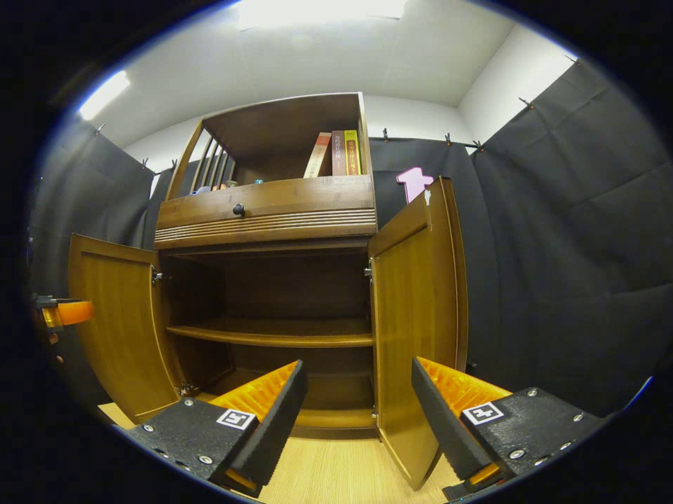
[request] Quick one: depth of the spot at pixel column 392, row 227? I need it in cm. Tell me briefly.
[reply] The spot at pixel column 392, row 227 sits about 29.6 cm away.
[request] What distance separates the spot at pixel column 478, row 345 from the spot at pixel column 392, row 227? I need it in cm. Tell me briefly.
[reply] 99.8 cm
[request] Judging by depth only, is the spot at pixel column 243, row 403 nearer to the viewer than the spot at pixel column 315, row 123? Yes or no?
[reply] yes
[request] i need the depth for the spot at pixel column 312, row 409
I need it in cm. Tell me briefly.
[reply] 53.0 cm from the camera.
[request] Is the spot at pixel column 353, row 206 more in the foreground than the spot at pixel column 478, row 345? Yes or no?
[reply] yes
